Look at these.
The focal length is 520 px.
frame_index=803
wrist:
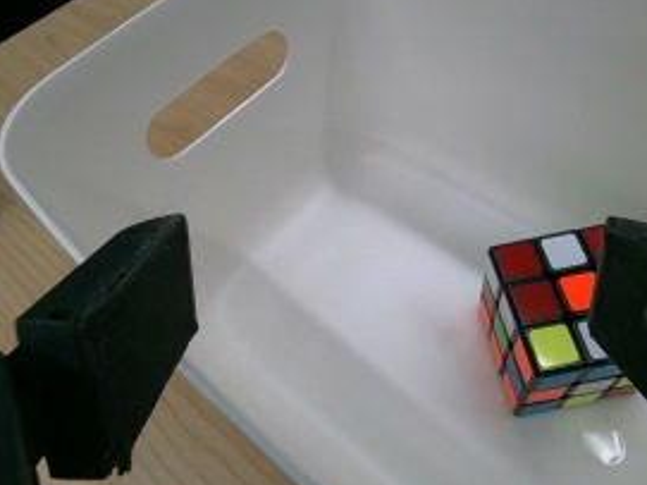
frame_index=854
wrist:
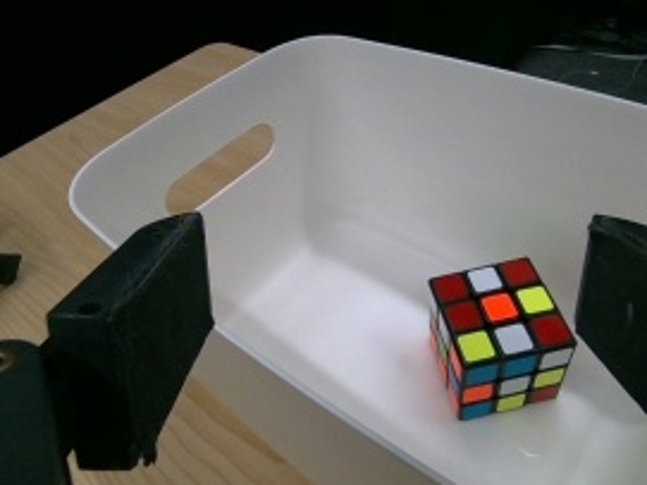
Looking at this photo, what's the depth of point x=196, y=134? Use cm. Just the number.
28.7

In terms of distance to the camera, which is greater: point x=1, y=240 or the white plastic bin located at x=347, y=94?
point x=1, y=240

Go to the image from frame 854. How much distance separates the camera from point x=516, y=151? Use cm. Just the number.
26.8

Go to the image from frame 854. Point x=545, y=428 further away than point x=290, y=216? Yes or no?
no

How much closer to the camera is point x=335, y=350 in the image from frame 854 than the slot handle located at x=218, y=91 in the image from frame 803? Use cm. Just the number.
7.2

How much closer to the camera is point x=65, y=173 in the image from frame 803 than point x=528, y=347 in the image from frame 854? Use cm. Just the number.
5.1

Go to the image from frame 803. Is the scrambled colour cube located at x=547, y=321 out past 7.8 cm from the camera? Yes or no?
yes

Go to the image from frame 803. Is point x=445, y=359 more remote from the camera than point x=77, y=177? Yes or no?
yes

